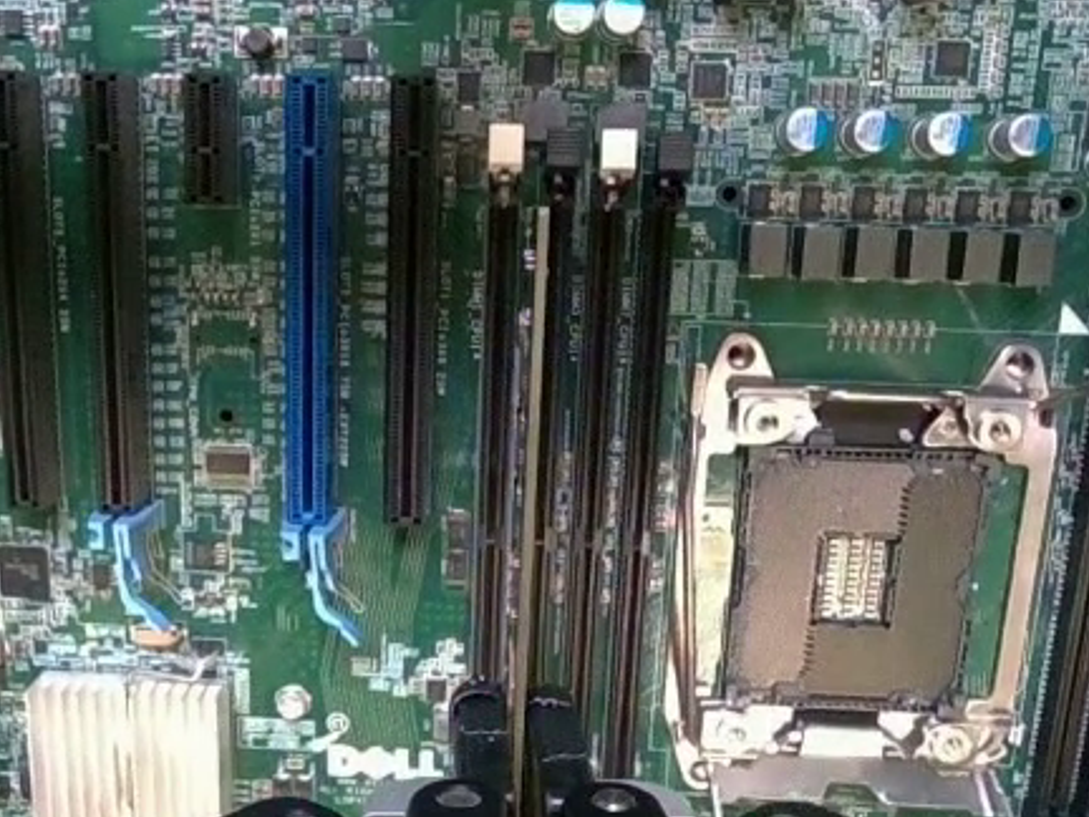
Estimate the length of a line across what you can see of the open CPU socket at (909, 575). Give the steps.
Physical span ≈ 7.8 cm
Edges: (678, 559), (1040, 585)
Apparent span = √((1040 - 678)² + (585 - 559)²) = 363 px
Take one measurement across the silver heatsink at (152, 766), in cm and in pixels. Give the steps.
Physical span ≈ 4.5 cm
Edges: (28, 766), (233, 766)
Apparent span = 233 - 28 = 205 px
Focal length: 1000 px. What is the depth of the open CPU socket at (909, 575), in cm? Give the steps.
Distance from the camera = focal length × physical span / apparent span = 1000 × 7.8 / 363 = 21.5 cm
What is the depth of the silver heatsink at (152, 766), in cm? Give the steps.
Distance from the camera = focal length × physical span / apparent span = 1000 × 4.5 / 205 = 22.0 cm
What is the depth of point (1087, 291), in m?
0.20
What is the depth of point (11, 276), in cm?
20.2
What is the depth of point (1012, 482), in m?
0.20
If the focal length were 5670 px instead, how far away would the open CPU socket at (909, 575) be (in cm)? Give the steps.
Distance from the camera = focal length × physical span / apparent span = 5670 × 7.8 / 363 = 121.8 cm
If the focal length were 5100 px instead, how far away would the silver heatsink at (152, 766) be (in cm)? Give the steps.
Distance from the camera = focal length × physical span / apparent span = 5100 × 4.5 / 205 = 112.0 cm
